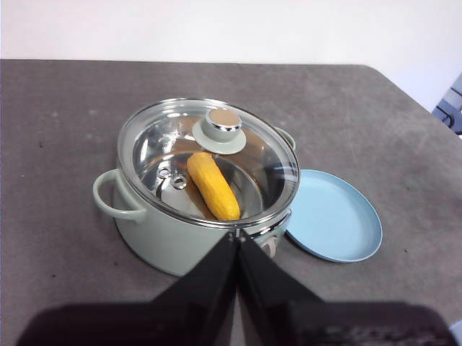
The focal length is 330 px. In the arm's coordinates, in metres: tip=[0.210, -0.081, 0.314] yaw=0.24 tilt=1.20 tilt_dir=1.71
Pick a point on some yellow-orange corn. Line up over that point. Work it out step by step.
Yellow-orange corn: at (212, 186)
Spot straight below the gripper: below the picture
Gap right in the picture ≈ 0.016 m
Gap up in the picture ≈ 0.244 m
Picture right, in the arm's axes = (cos(yaw), sin(yaw)) = (cos(0.24), sin(0.24)) = (0.971, 0.238)
Picture up, in the arm's axes = (-sin(yaw), cos(yaw)) = (-0.238, 0.971)
Move = gap right * picture right + gap up * picture up = 0.016 * (0.971, 0.238) + 0.244 * (-0.238, 0.971) = (-0.043, 0.241) m
Target = tip + move = (0.210, -0.081) + (-0.043, 0.241) = (0.167, 0.160) m
Distance to move = sqrt((-0.043)^2 + 0.241^2) = 0.245 m
Lined up before the move (within 0.02 m)? 0.245 >= 0.02, so no
